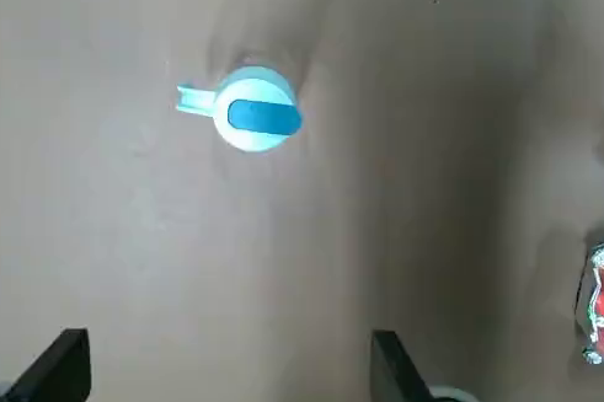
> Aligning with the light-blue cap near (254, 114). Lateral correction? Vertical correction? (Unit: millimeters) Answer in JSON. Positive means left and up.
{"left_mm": -1, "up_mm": 76}
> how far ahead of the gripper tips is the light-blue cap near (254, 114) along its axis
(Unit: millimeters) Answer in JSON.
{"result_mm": 205}
